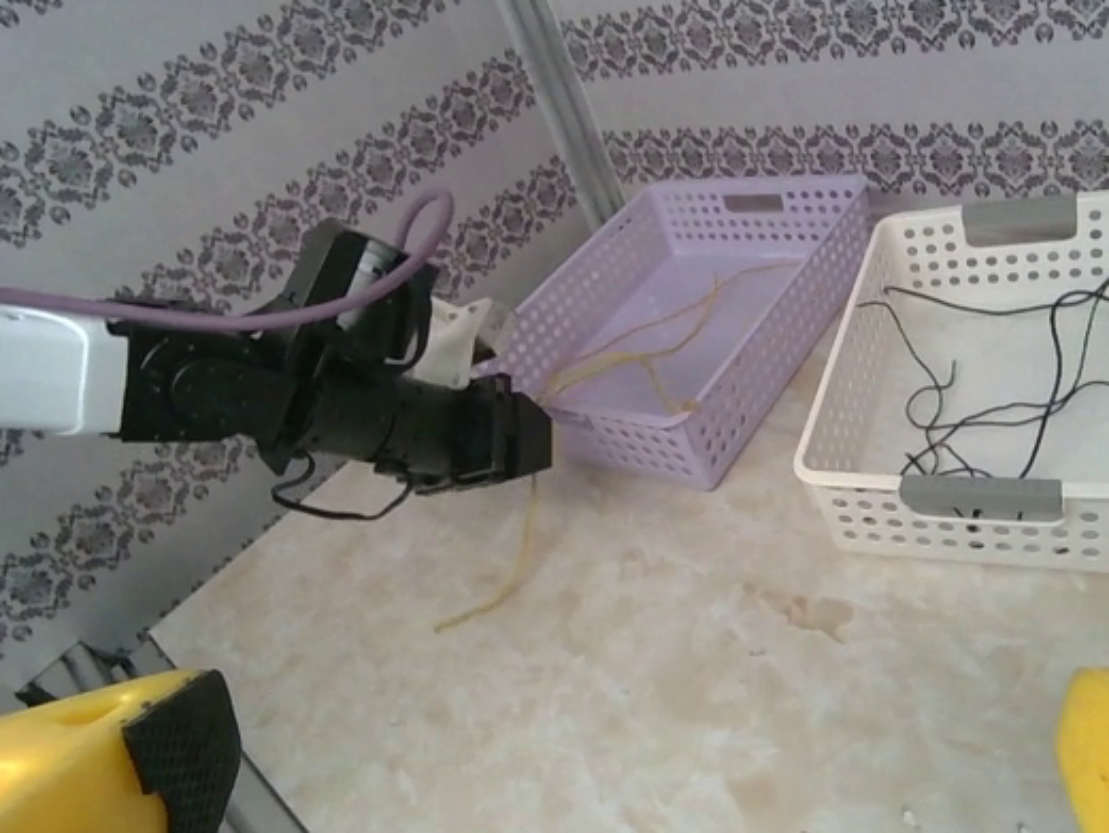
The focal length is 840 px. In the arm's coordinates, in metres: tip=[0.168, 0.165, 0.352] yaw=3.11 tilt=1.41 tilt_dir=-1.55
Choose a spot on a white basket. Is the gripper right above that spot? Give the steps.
White basket: at (1093, 512)
Going straight down, the gripper lands: below the image
Offset right in the image ≈ 0.148 m
Offset up in the image ≈ 0.255 m
Image right, in the arm's axes = (cos(yaw), sin(yaw)) = (cos(3.11), sin(3.11)) = (-1.000, 0.032)
Image up, in the arm's axes = (-sin(yaw), cos(yaw)) = (-0.032, -1.000)
Move = offset right · image right + offset up · image up = 0.148 · (-1.000, 0.032) + 0.255 · (-0.032, -1.000) = (-0.156, -0.250) m
Goal = tip + move = (0.168, 0.165) + (-0.156, -0.250) = (0.012, -0.085) m
Distance to move = √((-0.156)² + (-0.250)²) = 0.295 m
Lined up (within 0.02 m)? 0.295 ≥ 0.02, so no
